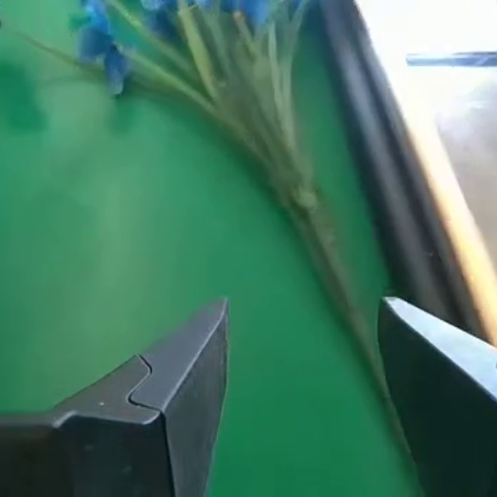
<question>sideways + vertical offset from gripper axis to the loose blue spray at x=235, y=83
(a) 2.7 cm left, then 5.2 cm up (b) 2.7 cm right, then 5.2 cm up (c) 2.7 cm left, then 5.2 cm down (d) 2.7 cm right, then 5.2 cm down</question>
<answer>(a)</answer>
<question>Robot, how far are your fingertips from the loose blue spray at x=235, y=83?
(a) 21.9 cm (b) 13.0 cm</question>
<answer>(b)</answer>
